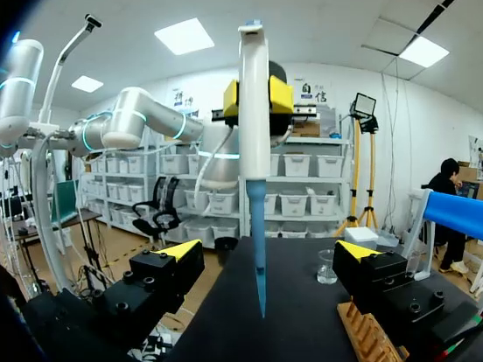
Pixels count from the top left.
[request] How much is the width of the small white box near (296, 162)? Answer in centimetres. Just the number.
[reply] 25
